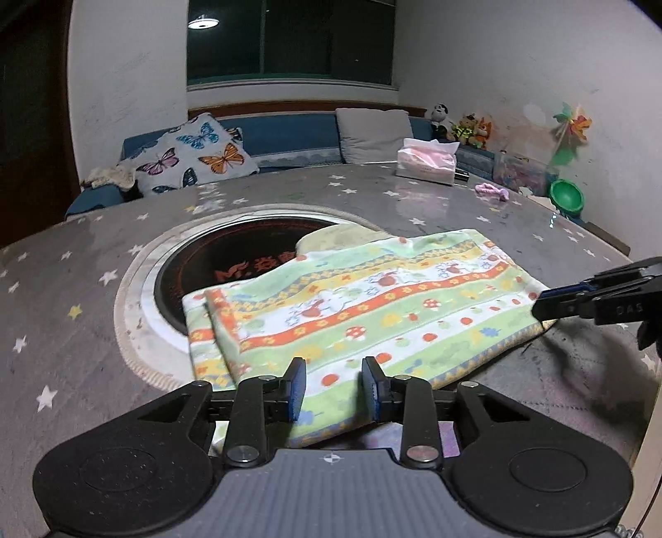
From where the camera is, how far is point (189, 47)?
5.392 feet

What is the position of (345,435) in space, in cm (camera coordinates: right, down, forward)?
(0.6, 7.7, 15.2)

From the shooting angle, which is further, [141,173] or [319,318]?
[141,173]

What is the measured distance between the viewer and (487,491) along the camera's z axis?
0.042 meters

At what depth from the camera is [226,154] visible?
4.525 ft

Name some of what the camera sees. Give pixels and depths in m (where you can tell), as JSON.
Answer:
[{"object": "ring", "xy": [137, 298]}, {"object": "folded cloth", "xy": [372, 306], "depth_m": 0.213}]

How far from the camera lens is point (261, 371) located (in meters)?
0.171

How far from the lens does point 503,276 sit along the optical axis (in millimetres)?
268

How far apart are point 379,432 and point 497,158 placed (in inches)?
83.62

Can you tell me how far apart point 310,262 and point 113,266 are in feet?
0.761

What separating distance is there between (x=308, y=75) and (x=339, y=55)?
15.45 inches

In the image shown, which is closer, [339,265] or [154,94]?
[339,265]

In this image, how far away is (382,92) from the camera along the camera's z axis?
2513 mm

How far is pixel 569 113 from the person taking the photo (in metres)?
1.253

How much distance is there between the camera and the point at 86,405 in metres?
0.143

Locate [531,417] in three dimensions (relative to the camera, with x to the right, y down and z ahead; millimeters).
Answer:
(53, 34, 66)

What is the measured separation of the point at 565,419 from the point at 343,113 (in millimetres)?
2072

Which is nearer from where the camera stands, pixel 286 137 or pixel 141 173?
pixel 141 173
